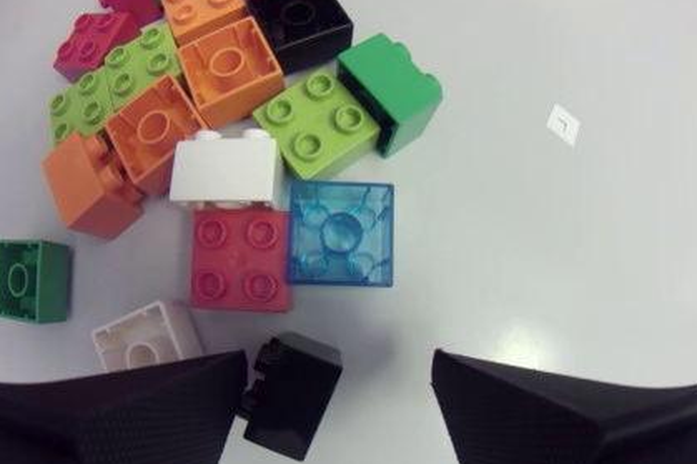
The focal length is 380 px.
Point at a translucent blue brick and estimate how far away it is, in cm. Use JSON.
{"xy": [338, 212], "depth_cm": 11.5}
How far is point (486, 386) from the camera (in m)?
0.078
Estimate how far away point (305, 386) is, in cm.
10.0
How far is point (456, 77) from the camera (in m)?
0.143
